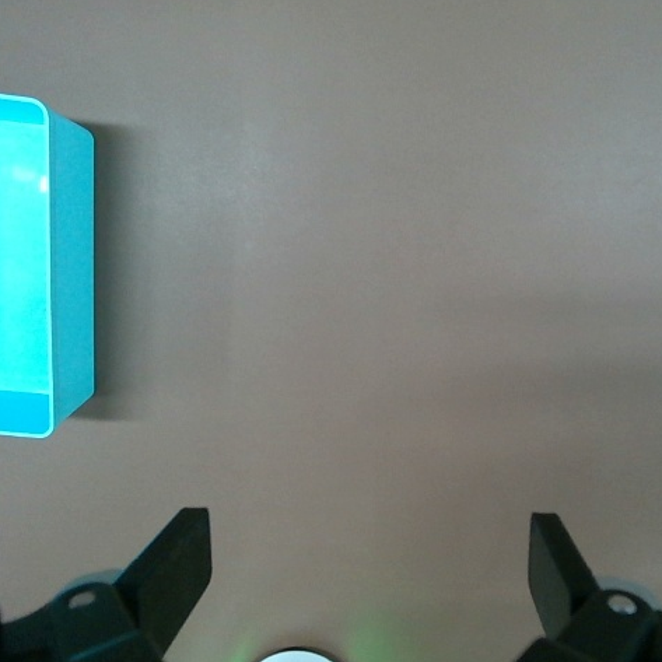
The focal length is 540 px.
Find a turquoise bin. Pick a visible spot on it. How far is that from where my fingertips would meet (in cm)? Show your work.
Where the fingertips would meet: pixel (372, 542), depth ≈ 16.4 cm
Turquoise bin: pixel (24, 160), depth ≈ 58.0 cm
Forward = object depth - fingertip depth = 58.0 - 16.4 = 41.6 cm
Right of the fingertips ≈ -40.1 cm
Down from the fingertips ≈ -25.4 cm
Straight-line distance = √(forward² + right² + down²) = √(41.6² + (-40.1)² + (-25.4)²) = 63.1 cm
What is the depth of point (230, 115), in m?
0.585
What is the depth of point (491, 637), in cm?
72.7
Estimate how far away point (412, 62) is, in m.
0.586
